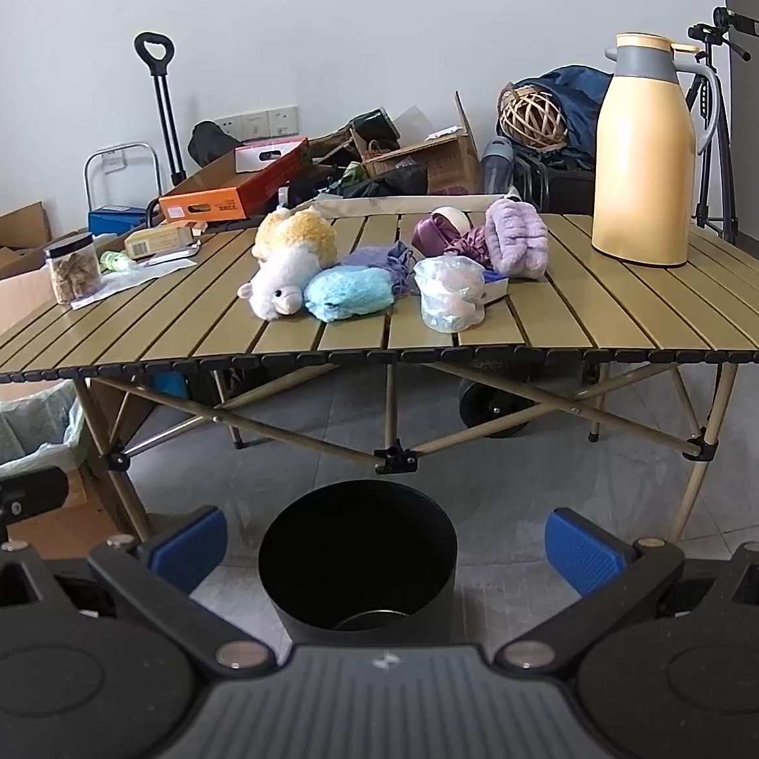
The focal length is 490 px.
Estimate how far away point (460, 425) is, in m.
1.137
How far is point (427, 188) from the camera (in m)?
0.974
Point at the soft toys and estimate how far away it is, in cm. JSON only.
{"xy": [347, 292], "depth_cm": 44.1}
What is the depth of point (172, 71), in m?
1.161
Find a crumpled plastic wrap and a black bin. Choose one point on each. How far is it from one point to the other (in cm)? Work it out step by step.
Crumpled plastic wrap: at (449, 292), depth ≈ 40.1 cm
Black bin: at (359, 558), depth ≈ 64.4 cm
Gap in the image plane ≈ 32.2 cm
Depth gap = 64.4 - 40.1 = 24.3 cm
Straight-line distance = √(gap in the image plane² + depth gap²) = √(32.2² + 24.3²) = 40.3 cm
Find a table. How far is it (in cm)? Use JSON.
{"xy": [683, 317], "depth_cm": 43.2}
